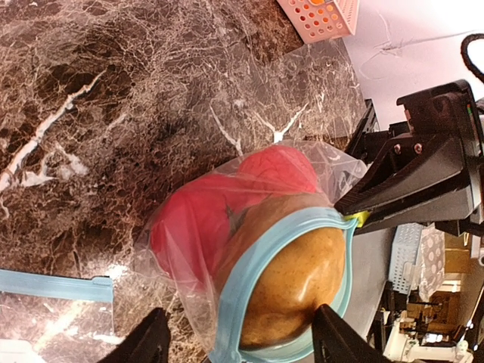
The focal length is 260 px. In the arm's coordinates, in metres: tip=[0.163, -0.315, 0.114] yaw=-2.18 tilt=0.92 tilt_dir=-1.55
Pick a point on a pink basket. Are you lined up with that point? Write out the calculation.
Pink basket: pixel (318, 20)
Where the gripper would land if lowered vertically: (241, 319)
Error right in the picture: about 0.227 m
Error up in the picture: about 0.299 m
Picture right, in the arm's axes = (cos(yaw), sin(yaw)) = (cos(-2.18), sin(-2.18)) = (-0.572, -0.820)
Picture up, in the arm's axes = (-sin(yaw), cos(yaw)) = (0.820, -0.572)
Move = error right * picture right + error up * picture up = 0.227 * (-0.572, -0.820) + 0.299 * (0.820, -0.572) = (0.115, -0.357) m
Target = tip + move = (0.163, -0.315) + (0.115, -0.357) = (0.278, -0.672) m
Length of the move = sqrt(0.115^2 + (-0.357)^2) = 0.375 m
Lined up (within 0.02 m)? 0.375 >= 0.02, so no
